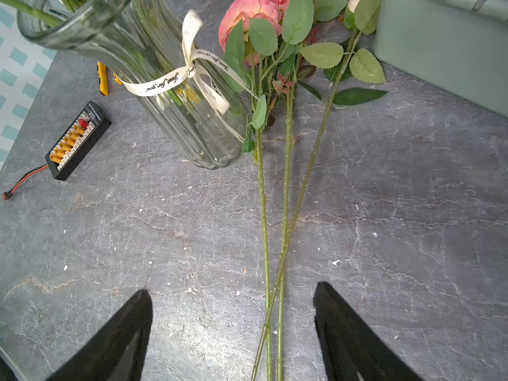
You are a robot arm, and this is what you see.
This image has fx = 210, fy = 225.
Tell me which is closer to the gripper: the long green stem @ <355, 35> or the ribbon @ <148, 89>. Answer in a sentence. -> The jaws are nearer to one of the long green stem @ <355, 35> and the ribbon @ <148, 89>, namely the ribbon.
Looking at the image, how far left or right of the fingertips is the vase @ <126, 33>? Answer in a sentence. -> To be in line with the vase @ <126, 33>, the fingertips should slide 6.4 centimeters left.
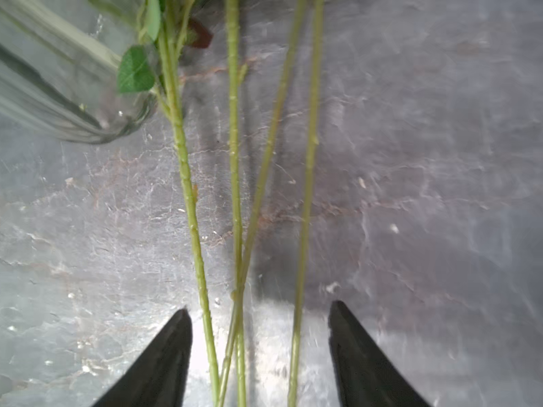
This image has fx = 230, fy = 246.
Tell me which is closer to the gripper: the thin green stem @ <167, 55> or the long green stem @ <312, 141>. Answer in a sentence. -> The jaws are nearer to one of the thin green stem @ <167, 55> and the long green stem @ <312, 141>, namely the long green stem.
